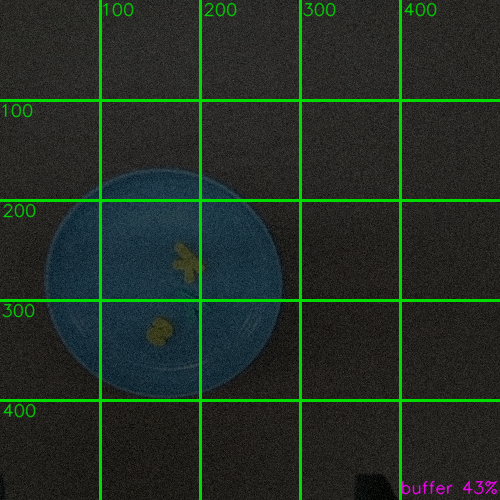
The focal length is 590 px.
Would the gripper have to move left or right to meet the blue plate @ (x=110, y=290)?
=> Left.
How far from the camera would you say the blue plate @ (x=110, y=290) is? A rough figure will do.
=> 51cm.
